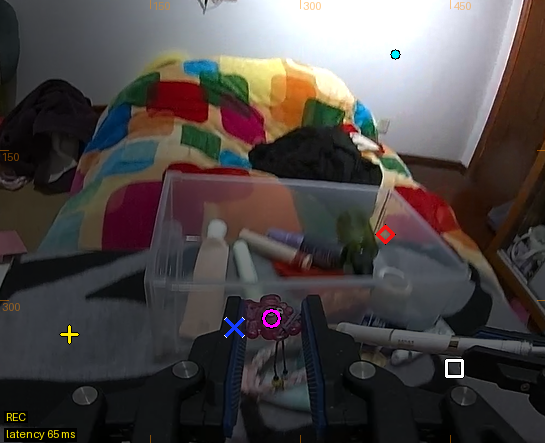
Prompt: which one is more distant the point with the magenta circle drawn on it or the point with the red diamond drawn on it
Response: Ranking the point with the magenta circle drawn on it and the point with the red diamond drawn on it by depth, the farther comes out as the point with the red diamond drawn on it.

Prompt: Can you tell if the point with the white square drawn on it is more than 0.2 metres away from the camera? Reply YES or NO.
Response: YES.

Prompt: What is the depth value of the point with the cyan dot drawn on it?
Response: The distance from the camera to the point with the cyan dot drawn on it comes out to 1.713 metres.

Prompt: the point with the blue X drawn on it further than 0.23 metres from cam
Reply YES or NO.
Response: NO.

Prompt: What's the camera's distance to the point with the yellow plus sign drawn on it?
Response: The photo places the point with the yellow plus sign drawn on it at a depth of 0.214 metres.

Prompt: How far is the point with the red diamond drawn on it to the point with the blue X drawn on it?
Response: The segment joining the point with the red diamond drawn on it and the point with the blue X drawn on it has a length of 0.319 metres.

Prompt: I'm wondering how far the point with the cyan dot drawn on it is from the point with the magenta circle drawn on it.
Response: Between the point with the magenta circle drawn on it and the point with the cyan dot drawn on it, the distance is 2.034 metres.

